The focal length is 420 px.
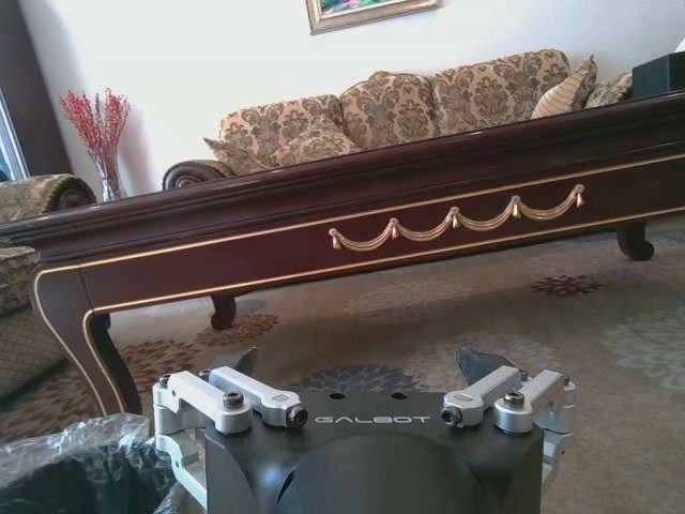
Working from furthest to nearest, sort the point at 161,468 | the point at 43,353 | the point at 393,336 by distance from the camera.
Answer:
the point at 43,353, the point at 393,336, the point at 161,468

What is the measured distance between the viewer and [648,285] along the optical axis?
1227 millimetres

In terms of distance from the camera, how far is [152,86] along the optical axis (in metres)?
2.757

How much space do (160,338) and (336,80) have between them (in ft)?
6.373

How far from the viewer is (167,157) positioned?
9.353 feet

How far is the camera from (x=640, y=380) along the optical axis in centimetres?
79.2

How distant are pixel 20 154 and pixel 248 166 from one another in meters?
1.524

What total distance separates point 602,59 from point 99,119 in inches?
125.81

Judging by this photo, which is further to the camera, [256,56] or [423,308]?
[256,56]

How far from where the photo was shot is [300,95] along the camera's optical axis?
8.936 ft

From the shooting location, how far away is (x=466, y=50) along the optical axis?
2.613 m

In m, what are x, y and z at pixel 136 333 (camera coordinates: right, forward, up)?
(-0.828, 1.715, -0.303)

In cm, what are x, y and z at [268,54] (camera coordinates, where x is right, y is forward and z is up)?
(-44.8, 267.9, 132.2)

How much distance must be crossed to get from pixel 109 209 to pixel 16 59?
2.658 metres

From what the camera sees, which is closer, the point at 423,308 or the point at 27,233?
the point at 27,233

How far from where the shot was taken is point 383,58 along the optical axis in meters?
2.650

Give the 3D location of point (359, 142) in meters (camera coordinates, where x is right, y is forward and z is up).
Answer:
(0.123, 2.442, 0.681)

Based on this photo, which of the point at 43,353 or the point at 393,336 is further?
the point at 43,353

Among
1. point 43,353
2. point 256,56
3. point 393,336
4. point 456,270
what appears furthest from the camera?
point 256,56

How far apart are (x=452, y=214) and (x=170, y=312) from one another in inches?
62.99

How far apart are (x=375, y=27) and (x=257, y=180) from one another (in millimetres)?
2338

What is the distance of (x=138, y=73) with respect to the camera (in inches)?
107.99

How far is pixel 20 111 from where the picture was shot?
99.37 inches
